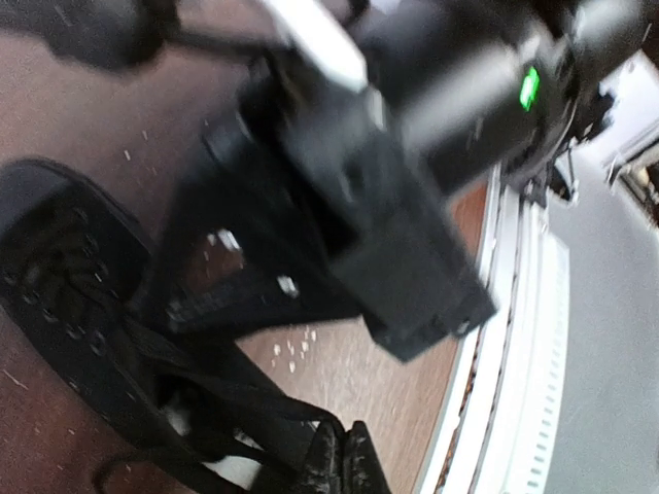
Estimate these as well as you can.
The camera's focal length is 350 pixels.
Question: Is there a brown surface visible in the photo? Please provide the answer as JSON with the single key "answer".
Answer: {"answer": "yes"}

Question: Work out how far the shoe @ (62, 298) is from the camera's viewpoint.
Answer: That's 117 millimetres.

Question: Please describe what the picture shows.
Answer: The picture shows a black lace-up shoe on a brown surface beside black robotic equipment with a small green light, with white strips and a grey area to the right.

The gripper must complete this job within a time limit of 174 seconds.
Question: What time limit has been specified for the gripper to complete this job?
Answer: The specified time limit is 174 seconds.

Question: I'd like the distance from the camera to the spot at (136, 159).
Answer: 205 millimetres from the camera.

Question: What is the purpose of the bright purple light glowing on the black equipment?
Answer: The light glowing on the black equipment is green, not purple, and its purpose cannot be determined from the photo.

